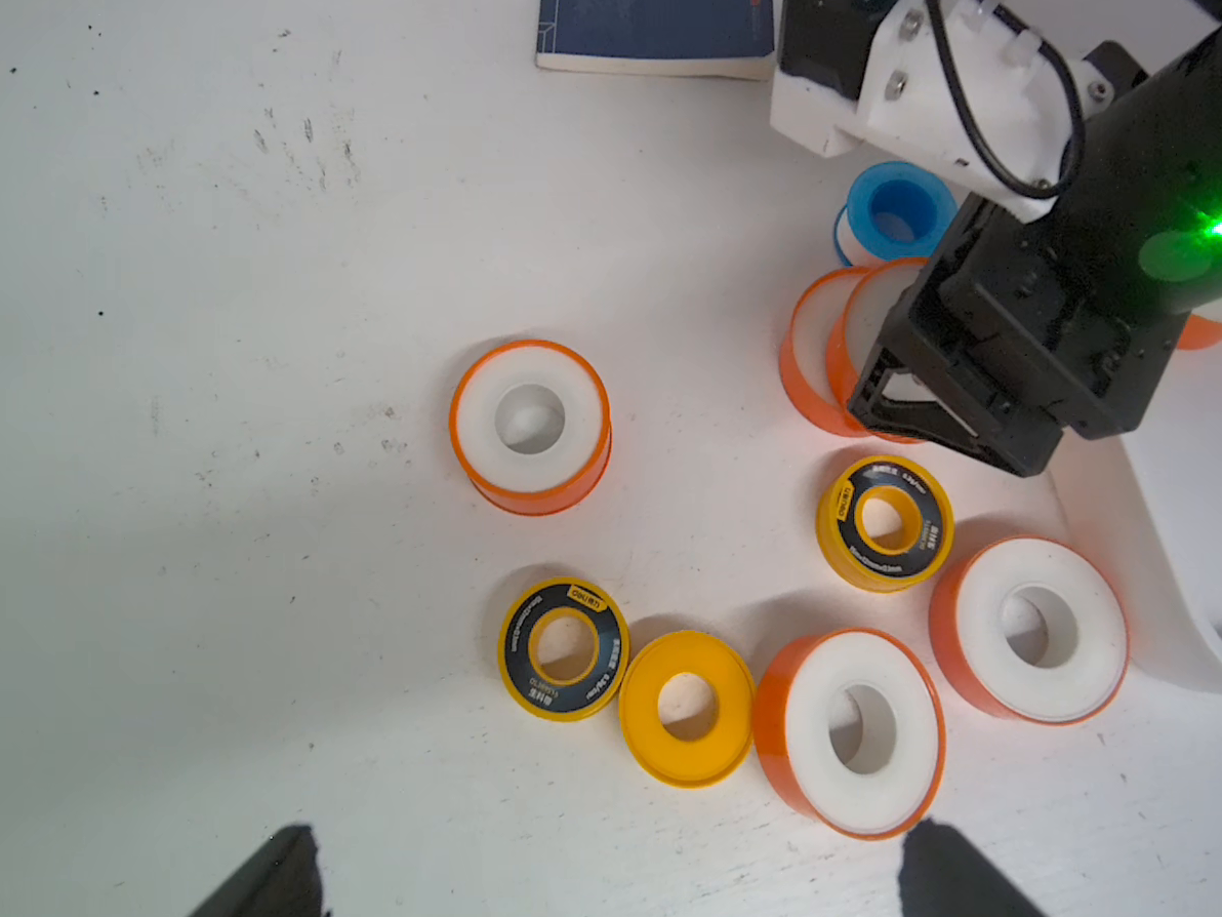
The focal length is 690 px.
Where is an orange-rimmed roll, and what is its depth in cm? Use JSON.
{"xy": [533, 408], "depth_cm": 32.4}
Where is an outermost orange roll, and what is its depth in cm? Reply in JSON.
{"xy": [1052, 677], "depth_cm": 27.4}
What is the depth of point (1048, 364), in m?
0.192
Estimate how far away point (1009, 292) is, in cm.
19.0
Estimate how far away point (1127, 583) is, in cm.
27.9
